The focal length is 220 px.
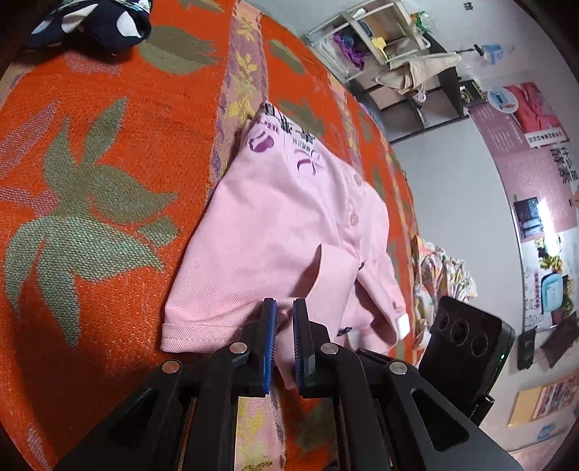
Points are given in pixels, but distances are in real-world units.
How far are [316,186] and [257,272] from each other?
0.09 m

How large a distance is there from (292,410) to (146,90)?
263 millimetres

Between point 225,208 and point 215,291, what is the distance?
0.170 ft

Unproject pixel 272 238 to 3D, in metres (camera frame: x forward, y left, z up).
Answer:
(0.147, 0.010, 0.005)

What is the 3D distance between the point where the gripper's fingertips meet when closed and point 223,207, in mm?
71

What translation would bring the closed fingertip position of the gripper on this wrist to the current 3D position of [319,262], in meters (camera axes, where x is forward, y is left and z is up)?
(0.039, -0.024, 0.022)

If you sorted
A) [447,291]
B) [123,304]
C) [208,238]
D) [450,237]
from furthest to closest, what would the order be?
[450,237], [447,291], [208,238], [123,304]

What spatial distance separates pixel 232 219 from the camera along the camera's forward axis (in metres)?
0.14

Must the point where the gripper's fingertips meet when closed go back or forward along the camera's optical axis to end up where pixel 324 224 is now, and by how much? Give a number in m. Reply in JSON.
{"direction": "forward", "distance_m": 0.054}

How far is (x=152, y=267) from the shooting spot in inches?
3.96

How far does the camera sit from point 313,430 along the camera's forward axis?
6.03 inches

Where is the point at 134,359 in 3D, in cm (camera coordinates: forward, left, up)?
(8.1, 7.6, -5.6)

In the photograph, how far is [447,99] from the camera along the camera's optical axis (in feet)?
3.36

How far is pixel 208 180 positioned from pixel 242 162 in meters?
0.03

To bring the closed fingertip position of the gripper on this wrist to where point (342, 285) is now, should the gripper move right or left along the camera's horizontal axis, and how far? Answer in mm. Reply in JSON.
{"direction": "right", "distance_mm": 44}

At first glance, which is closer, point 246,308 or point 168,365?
point 168,365

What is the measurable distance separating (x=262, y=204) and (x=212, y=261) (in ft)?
0.17

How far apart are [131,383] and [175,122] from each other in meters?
0.16

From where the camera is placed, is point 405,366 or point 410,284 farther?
point 410,284

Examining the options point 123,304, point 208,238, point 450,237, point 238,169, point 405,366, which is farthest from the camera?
point 450,237

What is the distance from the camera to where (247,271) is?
13.3cm

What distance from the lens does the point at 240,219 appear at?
138mm

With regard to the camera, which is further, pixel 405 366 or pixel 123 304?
pixel 123 304

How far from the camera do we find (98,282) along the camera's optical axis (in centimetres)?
7.7

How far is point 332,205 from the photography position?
204mm

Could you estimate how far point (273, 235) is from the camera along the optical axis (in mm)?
148

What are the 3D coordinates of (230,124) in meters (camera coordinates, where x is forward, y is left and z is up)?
(0.157, 0.046, 0.098)
